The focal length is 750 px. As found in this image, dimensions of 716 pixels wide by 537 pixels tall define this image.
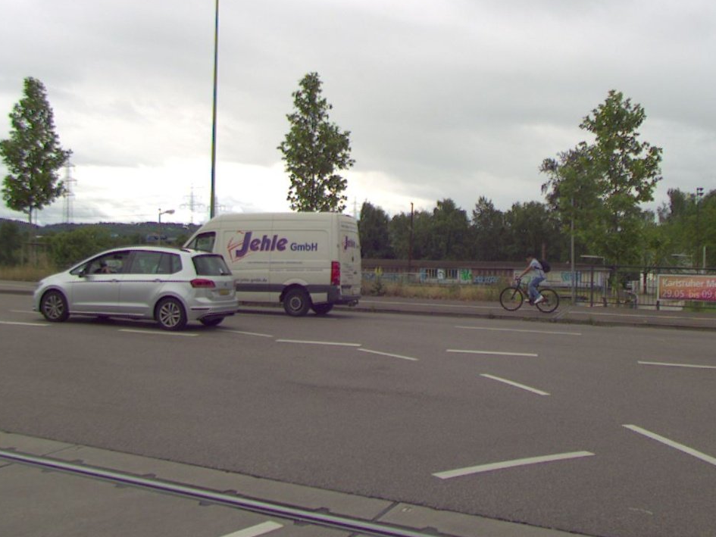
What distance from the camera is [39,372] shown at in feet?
28.5

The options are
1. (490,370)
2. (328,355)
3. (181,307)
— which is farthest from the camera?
(181,307)

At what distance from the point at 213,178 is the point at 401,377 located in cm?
2085

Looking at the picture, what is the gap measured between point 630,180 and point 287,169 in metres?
12.2

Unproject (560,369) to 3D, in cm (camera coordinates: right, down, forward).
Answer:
(275, 133, 1025)

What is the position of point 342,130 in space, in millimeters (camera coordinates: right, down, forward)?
(-577, -4947, 28057)

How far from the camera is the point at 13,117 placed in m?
31.2

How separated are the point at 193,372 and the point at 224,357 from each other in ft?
4.48

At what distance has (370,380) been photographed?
8762mm

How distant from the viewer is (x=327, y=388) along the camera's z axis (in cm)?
830

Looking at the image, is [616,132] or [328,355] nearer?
[328,355]

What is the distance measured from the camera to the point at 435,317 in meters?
19.5

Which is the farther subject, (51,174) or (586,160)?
(51,174)

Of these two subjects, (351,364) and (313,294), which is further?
(313,294)

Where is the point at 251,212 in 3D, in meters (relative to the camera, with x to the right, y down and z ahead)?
(-2.79, -1.42, 19.75)

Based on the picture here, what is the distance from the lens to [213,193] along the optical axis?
28592mm

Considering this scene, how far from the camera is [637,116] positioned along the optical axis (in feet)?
79.6

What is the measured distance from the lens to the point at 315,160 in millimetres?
27235

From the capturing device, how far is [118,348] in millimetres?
11081

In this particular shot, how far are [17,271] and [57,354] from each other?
23.4 meters

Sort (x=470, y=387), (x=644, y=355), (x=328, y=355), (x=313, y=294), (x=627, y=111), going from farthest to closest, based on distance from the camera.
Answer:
(x=627, y=111) → (x=313, y=294) → (x=644, y=355) → (x=328, y=355) → (x=470, y=387)

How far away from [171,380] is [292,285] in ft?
36.3

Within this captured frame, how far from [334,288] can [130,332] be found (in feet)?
21.1
